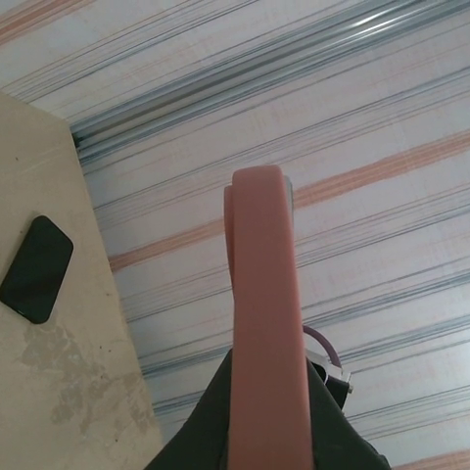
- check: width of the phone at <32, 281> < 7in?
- yes
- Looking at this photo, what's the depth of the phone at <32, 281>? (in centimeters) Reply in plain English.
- The distance from the camera to the phone at <32, 281> is 49.3cm.
